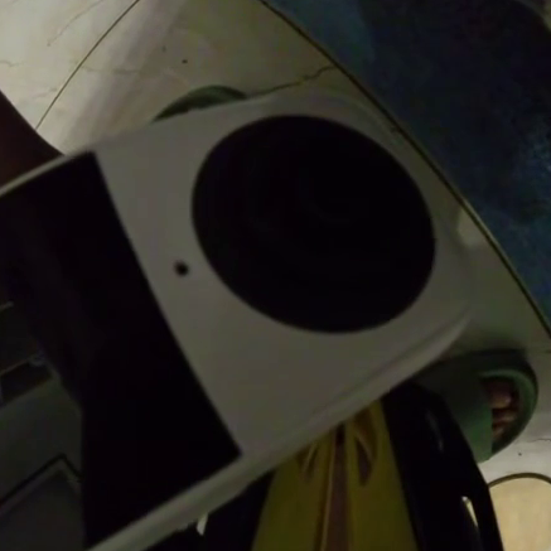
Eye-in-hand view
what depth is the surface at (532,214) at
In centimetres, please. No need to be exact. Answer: 34 cm
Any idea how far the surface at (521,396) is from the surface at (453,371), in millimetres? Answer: 216 mm
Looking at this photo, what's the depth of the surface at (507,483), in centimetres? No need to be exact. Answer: 72 cm
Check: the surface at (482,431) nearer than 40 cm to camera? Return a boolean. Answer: false
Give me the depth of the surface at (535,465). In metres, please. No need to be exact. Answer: 0.70 m
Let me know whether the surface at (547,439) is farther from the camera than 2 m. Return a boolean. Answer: false
